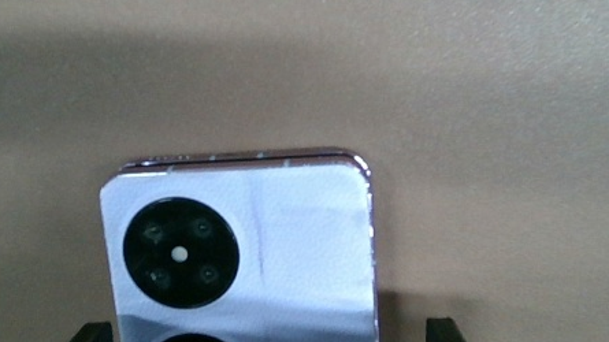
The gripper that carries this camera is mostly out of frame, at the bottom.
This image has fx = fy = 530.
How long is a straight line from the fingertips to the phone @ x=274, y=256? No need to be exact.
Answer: Around 4 cm.
